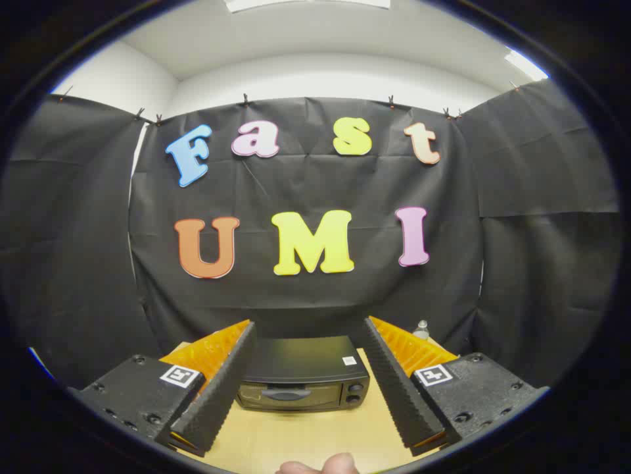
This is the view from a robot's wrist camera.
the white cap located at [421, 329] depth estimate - 62 centimetres
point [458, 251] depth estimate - 91 centimetres
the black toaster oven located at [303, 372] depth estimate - 41 centimetres
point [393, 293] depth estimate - 88 centimetres
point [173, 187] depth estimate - 81 centimetres
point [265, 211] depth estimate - 86 centimetres
